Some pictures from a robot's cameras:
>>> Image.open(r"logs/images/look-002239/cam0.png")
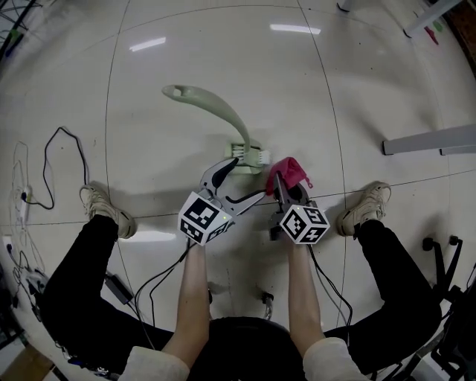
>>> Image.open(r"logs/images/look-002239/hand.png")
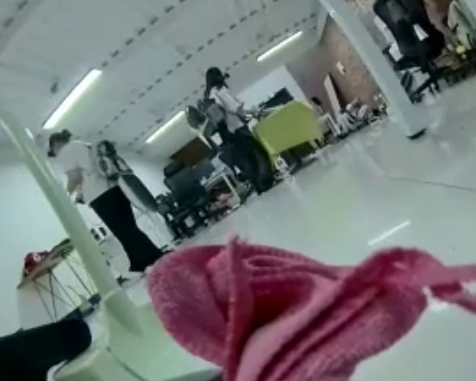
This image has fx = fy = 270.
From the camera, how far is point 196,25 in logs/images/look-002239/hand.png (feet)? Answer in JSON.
{"value_ft": 13.8}

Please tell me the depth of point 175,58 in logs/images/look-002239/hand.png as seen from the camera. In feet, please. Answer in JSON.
{"value_ft": 15.6}

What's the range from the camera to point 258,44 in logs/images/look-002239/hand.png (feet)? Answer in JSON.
{"value_ft": 19.4}

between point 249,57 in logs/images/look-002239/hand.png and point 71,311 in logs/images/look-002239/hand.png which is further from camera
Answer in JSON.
{"value": "point 249,57 in logs/images/look-002239/hand.png"}

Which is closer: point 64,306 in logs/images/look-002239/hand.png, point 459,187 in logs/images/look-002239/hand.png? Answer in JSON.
{"value": "point 459,187 in logs/images/look-002239/hand.png"}

